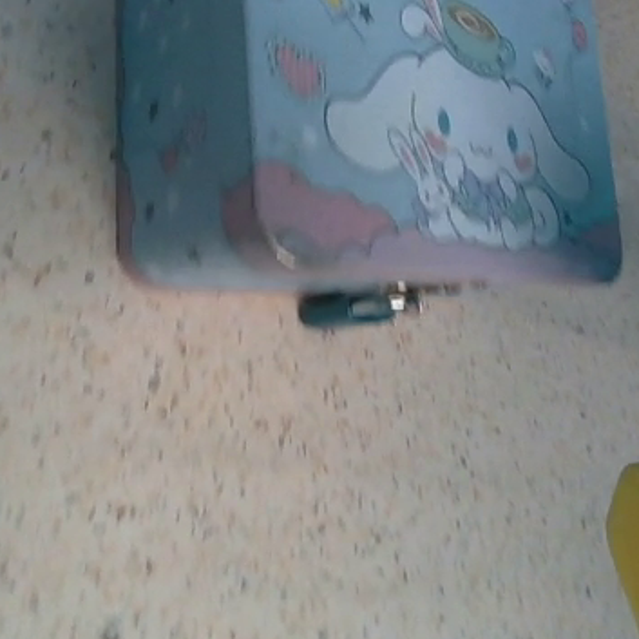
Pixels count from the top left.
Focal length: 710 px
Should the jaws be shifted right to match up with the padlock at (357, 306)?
yes
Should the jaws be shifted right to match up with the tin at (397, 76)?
yes
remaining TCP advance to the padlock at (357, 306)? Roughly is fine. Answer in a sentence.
Along where the gripper points, the separation between its tips and the padlock at (357, 306) is 0.14 meters.
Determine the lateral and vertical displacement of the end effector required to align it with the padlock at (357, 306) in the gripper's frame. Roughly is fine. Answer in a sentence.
Aligning the claw with the padlock at (357, 306) in the gripper's own frame takes 0.03 meters to the right and 0.06 meters down.
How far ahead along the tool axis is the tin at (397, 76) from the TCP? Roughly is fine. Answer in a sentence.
In the pointing direction, the distance still to close between the jaws and the tin at (397, 76) is 0.13 meters.
